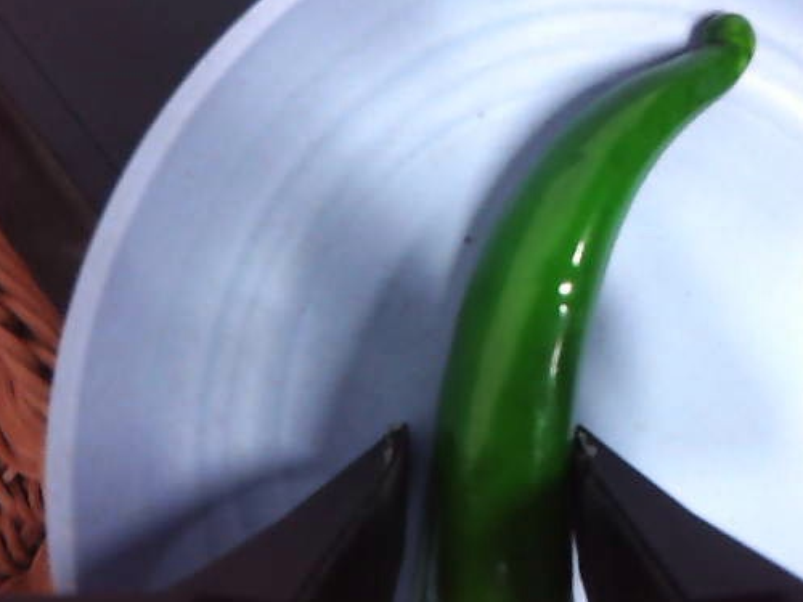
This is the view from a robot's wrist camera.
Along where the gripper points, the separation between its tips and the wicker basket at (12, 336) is 3 centimeters.
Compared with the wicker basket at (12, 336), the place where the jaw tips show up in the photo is lower.
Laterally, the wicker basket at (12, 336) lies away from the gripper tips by 11 centimeters to the left.
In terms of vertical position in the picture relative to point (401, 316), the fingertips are further down.
